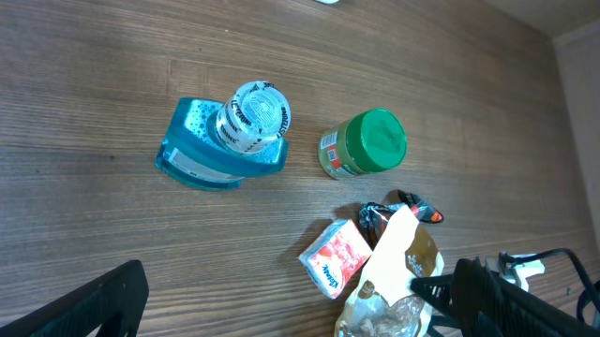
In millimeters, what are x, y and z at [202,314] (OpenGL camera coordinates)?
(-91, -134, -279)

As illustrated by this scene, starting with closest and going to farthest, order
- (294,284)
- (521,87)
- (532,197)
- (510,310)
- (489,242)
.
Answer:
(510,310) → (294,284) → (489,242) → (532,197) → (521,87)

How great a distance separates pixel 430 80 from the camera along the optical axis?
51.4 centimetres

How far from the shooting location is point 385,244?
1.213 feet

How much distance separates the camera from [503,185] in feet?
1.87

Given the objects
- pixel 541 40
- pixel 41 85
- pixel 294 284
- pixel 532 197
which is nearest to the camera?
pixel 41 85

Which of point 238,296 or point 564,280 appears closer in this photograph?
point 238,296

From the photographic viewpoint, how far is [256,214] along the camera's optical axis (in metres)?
0.32

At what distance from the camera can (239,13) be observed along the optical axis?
35.5cm

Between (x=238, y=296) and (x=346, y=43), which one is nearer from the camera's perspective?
(x=238, y=296)

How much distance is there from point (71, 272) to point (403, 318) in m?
0.34

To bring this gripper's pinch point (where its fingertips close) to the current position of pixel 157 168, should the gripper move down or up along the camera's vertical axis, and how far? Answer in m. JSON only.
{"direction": "up", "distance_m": 0.034}

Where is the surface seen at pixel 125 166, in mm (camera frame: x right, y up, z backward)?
(-157, 3, -270)

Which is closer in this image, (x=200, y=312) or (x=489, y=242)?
(x=200, y=312)

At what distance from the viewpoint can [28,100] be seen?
0.24 m

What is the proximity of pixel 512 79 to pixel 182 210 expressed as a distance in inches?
28.89

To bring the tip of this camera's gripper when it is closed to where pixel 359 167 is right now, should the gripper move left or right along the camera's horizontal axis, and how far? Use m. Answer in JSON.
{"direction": "right", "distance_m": 0.064}

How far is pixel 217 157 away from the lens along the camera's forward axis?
7.01 inches

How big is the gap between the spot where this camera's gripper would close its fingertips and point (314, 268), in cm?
22.7

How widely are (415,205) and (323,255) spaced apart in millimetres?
159

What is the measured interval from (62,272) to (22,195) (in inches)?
2.67

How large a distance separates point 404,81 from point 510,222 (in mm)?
337

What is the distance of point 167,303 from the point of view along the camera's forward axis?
0.27 meters

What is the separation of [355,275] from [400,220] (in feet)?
0.29

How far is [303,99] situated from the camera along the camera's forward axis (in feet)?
1.24

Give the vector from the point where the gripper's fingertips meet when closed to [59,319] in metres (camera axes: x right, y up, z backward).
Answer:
(-0.049, 0.003, 0.033)

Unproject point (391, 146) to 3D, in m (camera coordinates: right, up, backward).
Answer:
(0.096, 0.024, -0.320)
